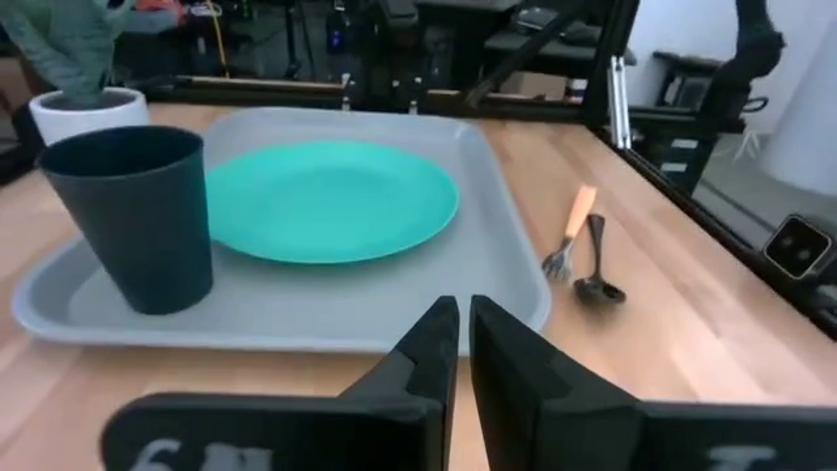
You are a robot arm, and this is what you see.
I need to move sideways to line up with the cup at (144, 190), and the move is 6.3 inches to the left.
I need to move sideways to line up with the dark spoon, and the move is 4.9 inches to the right.
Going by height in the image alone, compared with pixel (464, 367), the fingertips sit higher.
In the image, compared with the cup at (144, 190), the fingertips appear lower.
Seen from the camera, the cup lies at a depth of 8.9 inches.
